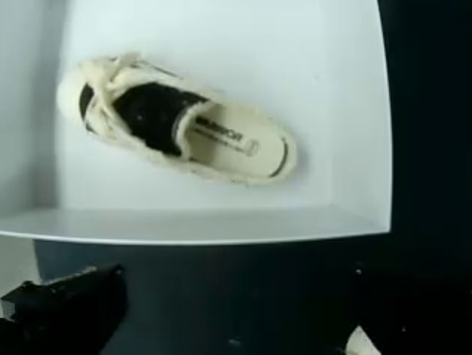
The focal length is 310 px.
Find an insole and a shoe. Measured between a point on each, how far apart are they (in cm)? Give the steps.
Insole: at (230, 138), depth ~ 31.3 cm
Shoe: at (137, 107), depth ~ 28.2 cm
Difference across the image ~ 9.2 cm
Depth difference = 31.3 - 28.2 = 3.1 cm
Total distance = sqrt(difference across the image**2 + depth difference**2) = sqrt(9.2**2 + 3.1**2) = 9.7 cm
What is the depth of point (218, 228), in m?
0.255
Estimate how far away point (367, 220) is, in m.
0.243
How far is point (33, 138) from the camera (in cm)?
33.6
